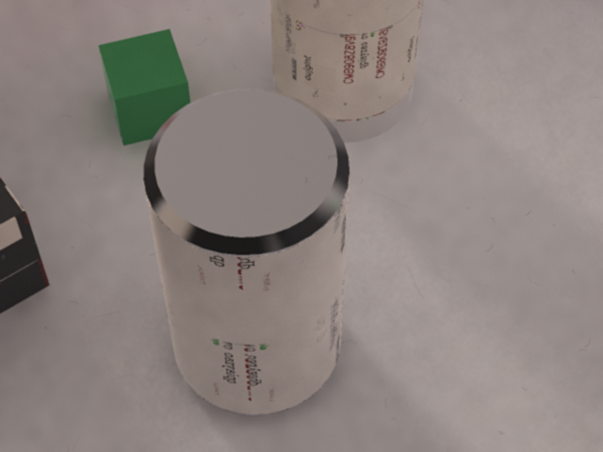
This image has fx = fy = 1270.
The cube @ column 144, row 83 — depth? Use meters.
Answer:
0.537 m.
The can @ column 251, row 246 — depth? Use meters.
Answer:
0.387 m.
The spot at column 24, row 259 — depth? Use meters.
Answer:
0.495 m.
